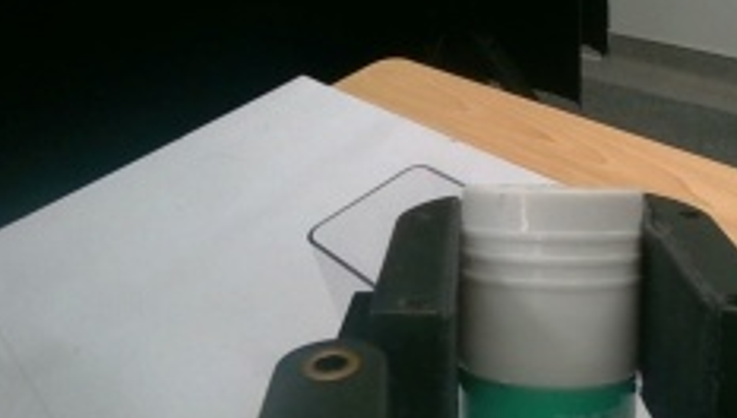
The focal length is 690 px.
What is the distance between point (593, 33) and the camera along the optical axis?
189.9 cm

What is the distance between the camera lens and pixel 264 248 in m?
0.448

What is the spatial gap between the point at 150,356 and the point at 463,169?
224mm

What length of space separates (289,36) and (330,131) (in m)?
0.716

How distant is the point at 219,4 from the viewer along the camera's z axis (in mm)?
1120

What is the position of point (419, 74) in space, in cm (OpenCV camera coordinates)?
(4.9, -12.6, 64.6)

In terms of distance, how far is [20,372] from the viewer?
1.347ft

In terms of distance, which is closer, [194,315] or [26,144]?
[194,315]

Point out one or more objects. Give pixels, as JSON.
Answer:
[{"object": "glue stick", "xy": [545, 375]}]

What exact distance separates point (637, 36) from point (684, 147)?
1.556ft

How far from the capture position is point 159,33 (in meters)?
1.071

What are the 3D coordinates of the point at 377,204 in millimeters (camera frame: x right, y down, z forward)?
(5, -2, 283)

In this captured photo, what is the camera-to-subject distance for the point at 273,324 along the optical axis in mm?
391

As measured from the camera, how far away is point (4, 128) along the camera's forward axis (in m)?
0.981

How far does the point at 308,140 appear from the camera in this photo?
0.548 m

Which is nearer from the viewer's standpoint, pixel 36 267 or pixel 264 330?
pixel 264 330

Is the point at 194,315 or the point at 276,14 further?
the point at 276,14

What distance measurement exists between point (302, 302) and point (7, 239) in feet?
0.815
